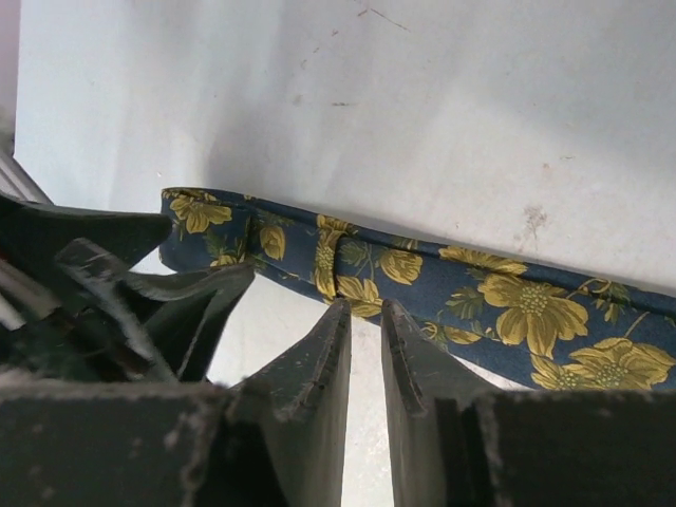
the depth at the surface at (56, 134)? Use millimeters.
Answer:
459
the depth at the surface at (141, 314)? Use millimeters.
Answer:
176
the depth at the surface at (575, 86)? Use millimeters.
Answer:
184
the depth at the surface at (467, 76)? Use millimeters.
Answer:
210
